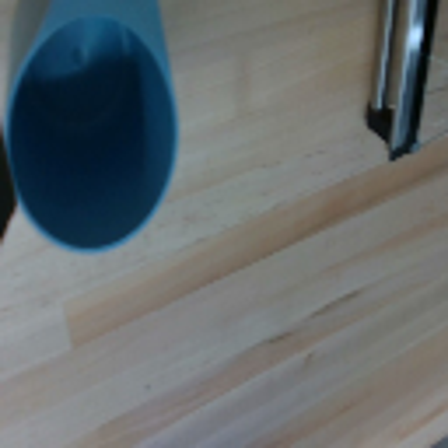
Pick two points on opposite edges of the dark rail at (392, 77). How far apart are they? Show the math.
Real span ≈ 4.3 cm
Endpoints: (371, 75), (424, 81)
Apparent span = √((424 - 371)² + (81 - 75)²) = 53 px
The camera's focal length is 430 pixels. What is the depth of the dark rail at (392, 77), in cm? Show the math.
Depth = focal length · real span / apparent span = 430 · 4.3 / 53 = 34.9 cm
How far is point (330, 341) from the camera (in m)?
0.48
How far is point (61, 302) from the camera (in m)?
0.34
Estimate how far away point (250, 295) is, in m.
0.41
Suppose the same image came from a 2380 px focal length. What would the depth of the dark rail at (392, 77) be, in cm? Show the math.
Depth = focal length · real span / apparent span = 2380 · 4.3 / 53 = 193.1 cm
